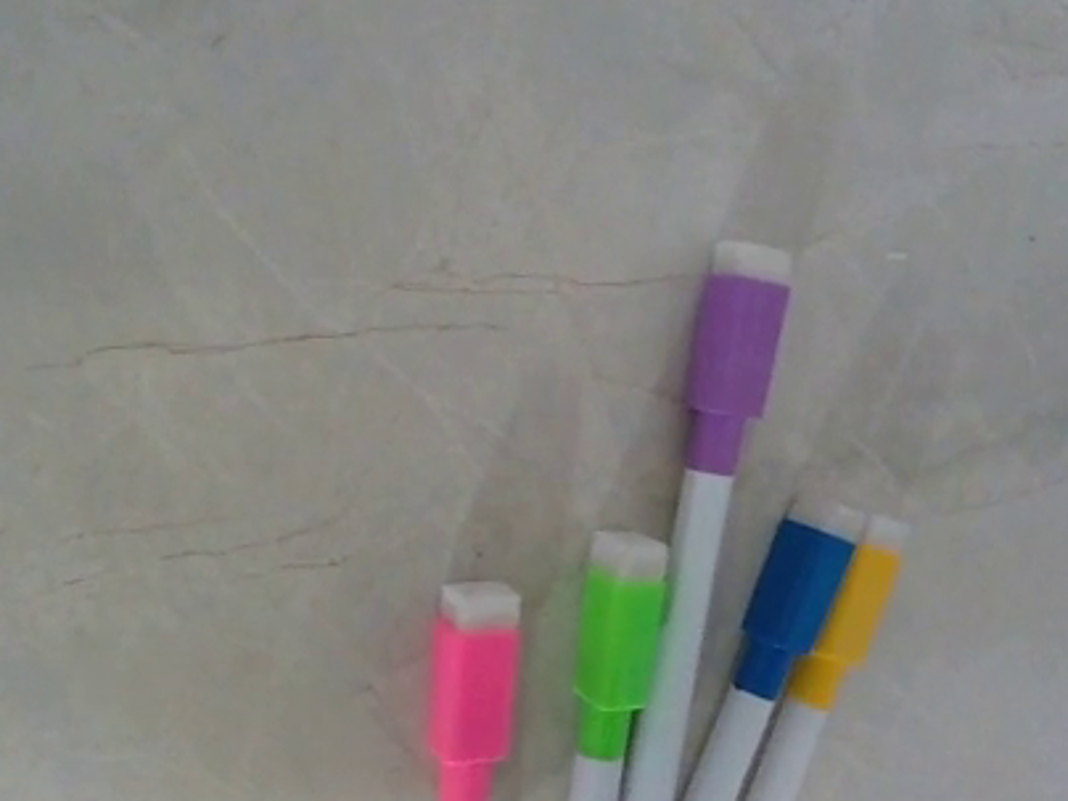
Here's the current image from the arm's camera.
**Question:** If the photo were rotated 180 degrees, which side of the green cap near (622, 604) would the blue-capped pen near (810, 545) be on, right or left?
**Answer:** left

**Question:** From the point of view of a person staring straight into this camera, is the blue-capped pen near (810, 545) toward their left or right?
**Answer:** left

